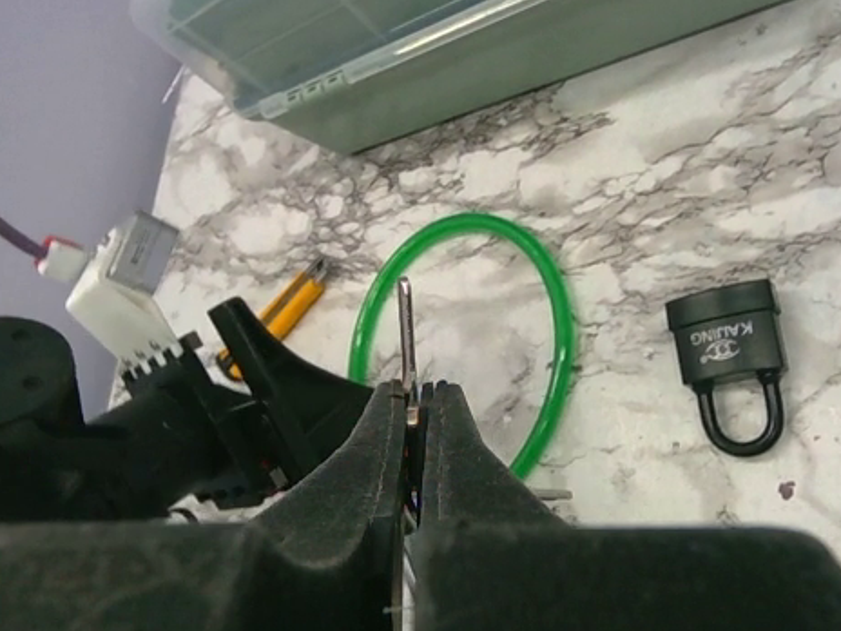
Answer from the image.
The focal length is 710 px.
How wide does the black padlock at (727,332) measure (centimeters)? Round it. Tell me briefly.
Width-wise, the black padlock at (727,332) comes in at 5cm.
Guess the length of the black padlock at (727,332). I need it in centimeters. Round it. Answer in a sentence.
At full length, the black padlock at (727,332) measures close to 9cm.
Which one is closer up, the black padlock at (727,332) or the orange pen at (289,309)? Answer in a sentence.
When the black padlock at (727,332) and the orange pen at (289,309) are compared by distance to the camera, the closer is the black padlock.
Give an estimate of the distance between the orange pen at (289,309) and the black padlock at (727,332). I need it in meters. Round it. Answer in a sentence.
The estimated distance from the black padlock at (727,332) to the orange pen at (289,309) is 0.36m.
